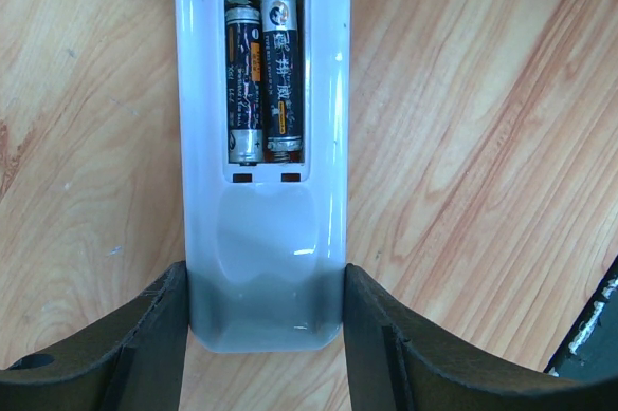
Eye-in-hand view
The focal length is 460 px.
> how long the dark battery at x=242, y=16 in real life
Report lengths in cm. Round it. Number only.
4
